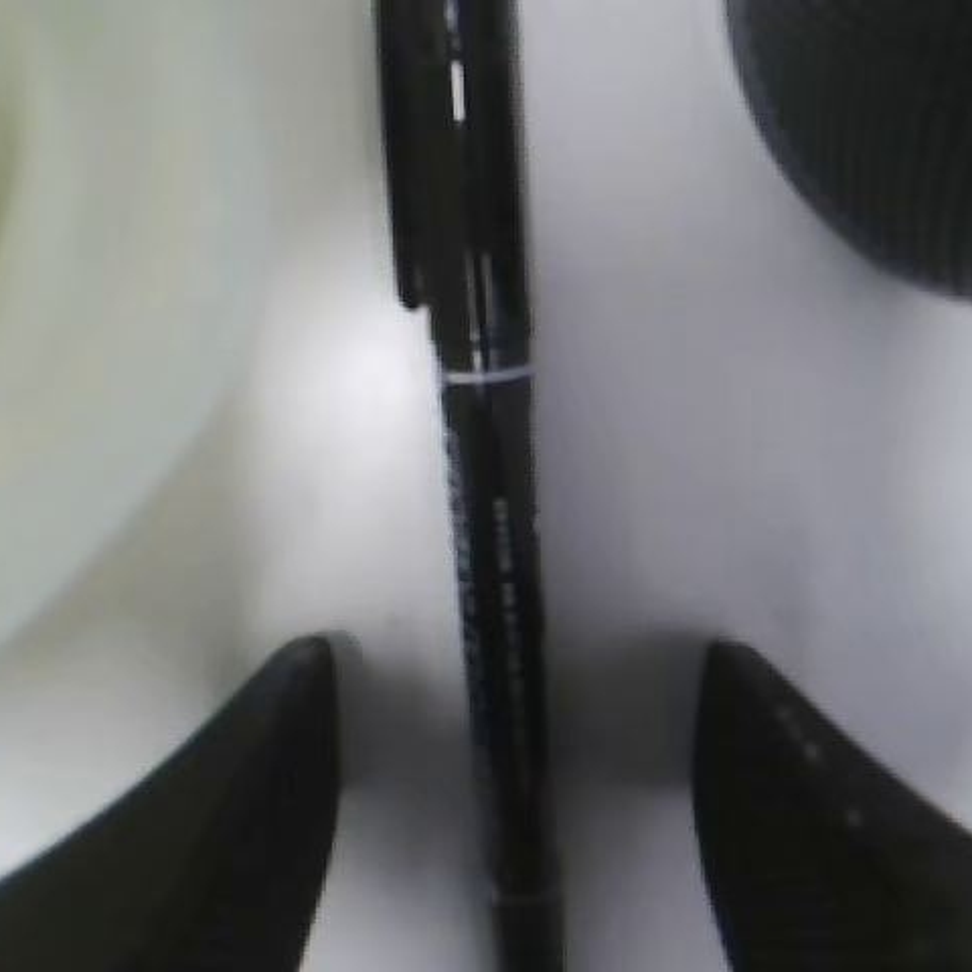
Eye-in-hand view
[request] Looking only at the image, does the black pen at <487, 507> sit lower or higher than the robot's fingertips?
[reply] higher
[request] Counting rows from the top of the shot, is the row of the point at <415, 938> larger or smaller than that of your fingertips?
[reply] larger
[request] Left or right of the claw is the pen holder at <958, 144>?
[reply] right
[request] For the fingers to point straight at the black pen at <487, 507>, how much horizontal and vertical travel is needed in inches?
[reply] 0.1 inches to the left, then 1.2 inches up
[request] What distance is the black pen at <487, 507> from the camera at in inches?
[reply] 4.4 inches
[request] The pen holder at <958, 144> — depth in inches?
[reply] 3.1 inches
